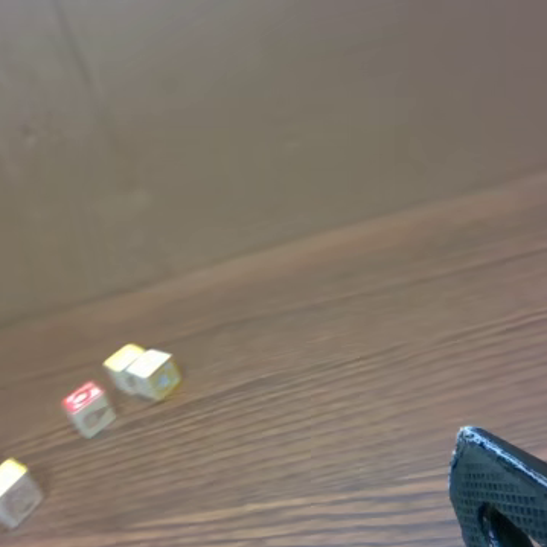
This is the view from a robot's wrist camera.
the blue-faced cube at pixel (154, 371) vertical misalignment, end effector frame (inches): down by 7
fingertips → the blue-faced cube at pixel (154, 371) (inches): 13
